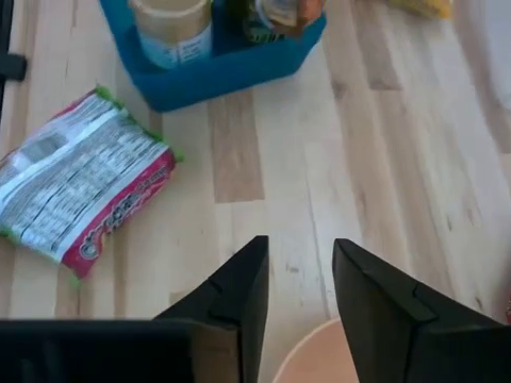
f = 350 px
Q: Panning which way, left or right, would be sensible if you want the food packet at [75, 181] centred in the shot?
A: left
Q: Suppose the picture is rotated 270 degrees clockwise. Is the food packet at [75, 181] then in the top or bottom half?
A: bottom
